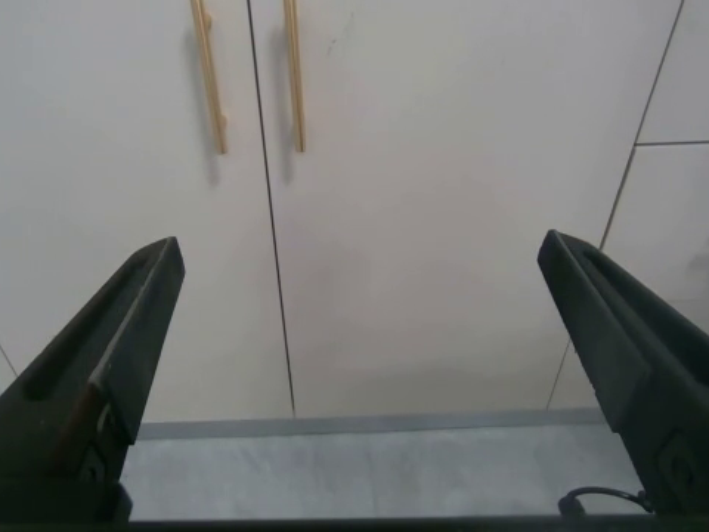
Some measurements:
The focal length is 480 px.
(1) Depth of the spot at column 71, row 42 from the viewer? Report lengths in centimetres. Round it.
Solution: 43
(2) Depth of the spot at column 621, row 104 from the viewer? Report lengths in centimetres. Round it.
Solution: 51
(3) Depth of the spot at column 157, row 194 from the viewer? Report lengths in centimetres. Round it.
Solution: 52
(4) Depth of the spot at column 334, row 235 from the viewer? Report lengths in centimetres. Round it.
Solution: 57
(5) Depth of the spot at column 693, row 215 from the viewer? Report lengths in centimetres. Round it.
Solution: 59
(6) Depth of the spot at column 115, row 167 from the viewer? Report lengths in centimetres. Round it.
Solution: 50
